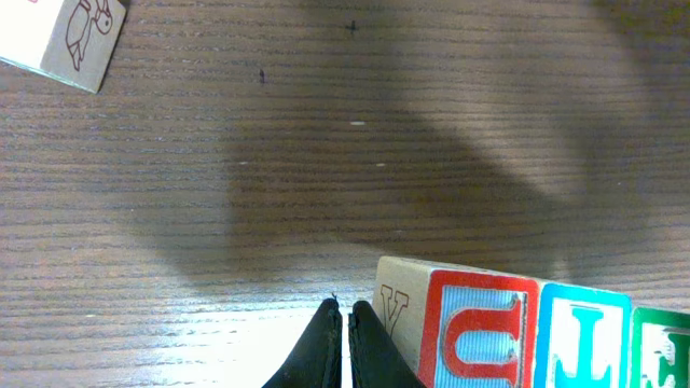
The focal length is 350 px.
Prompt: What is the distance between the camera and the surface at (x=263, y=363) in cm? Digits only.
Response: 12.9

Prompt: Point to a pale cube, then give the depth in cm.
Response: (x=65, y=39), 9.4 centimetres

